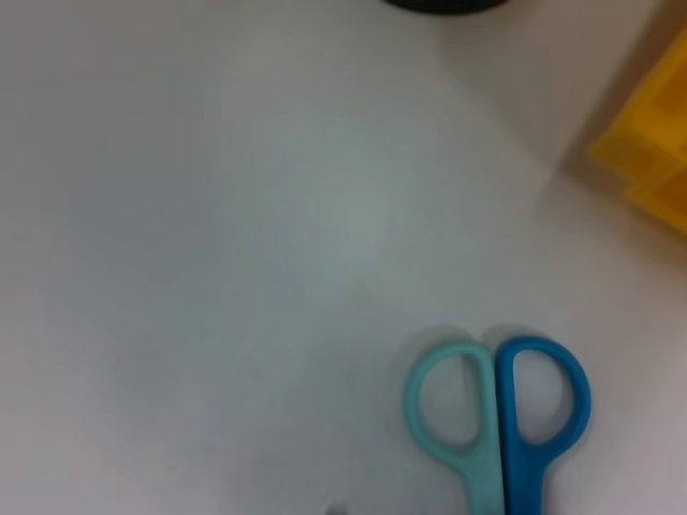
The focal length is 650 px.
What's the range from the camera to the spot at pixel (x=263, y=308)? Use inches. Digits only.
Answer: 7.5
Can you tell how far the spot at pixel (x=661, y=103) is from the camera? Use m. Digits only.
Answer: 0.135
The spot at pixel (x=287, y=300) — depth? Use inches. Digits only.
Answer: 7.5
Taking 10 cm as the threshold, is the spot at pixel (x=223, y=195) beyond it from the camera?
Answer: Yes
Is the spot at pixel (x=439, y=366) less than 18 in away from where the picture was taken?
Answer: Yes
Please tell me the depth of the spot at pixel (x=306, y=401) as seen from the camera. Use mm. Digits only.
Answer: 186
